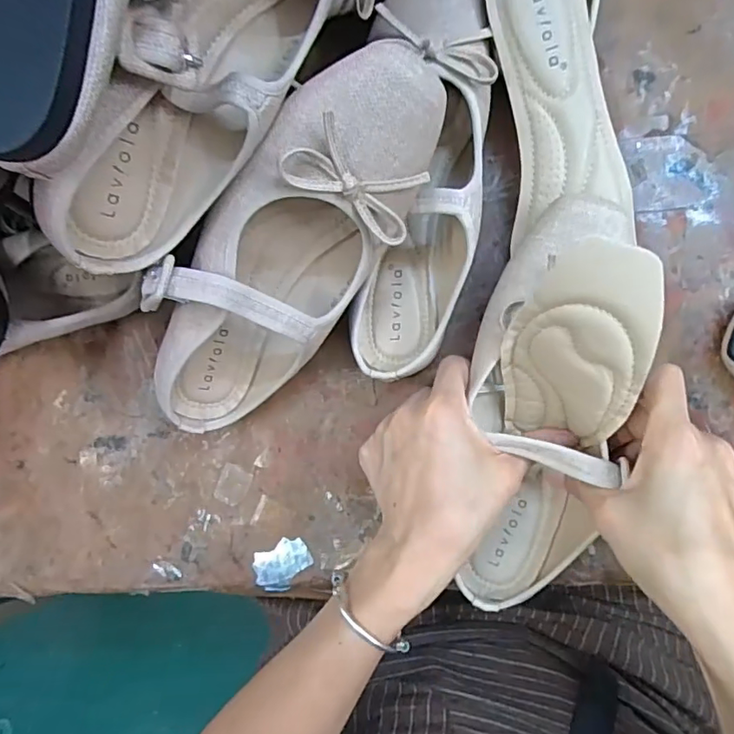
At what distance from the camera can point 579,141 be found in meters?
0.312

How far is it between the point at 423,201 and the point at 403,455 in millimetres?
141

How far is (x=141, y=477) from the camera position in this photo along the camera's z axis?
0.392 m

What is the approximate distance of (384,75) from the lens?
0.823ft

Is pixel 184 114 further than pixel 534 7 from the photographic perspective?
No

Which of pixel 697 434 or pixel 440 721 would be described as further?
pixel 440 721

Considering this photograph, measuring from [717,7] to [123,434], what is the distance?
0.469 metres

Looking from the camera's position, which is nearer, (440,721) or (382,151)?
(382,151)

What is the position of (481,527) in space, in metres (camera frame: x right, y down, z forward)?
(0.061, 0.086, 0.286)

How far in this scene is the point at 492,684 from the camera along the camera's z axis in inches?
13.53

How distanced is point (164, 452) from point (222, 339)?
110 mm

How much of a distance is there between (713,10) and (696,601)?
33.4 centimetres

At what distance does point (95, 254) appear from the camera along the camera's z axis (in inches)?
10.49

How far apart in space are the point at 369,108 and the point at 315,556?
0.908 ft

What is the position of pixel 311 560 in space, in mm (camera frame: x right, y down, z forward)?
(-38, 132, 371)

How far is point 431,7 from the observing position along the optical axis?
30.9 centimetres

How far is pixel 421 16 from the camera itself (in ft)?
1.009

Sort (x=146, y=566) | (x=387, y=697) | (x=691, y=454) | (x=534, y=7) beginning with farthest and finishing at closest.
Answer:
(x=146, y=566)
(x=387, y=697)
(x=534, y=7)
(x=691, y=454)

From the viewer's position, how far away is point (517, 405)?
0.324 meters

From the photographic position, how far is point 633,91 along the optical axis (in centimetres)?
33.3

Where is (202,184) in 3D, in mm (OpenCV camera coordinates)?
(-80, -89, 274)

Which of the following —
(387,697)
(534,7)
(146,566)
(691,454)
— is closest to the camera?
(691,454)

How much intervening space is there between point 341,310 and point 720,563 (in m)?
0.226
